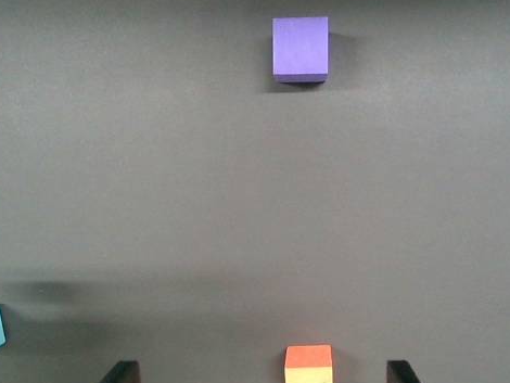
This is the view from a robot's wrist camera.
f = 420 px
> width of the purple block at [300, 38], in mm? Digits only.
60
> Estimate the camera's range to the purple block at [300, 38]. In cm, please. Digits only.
46.0
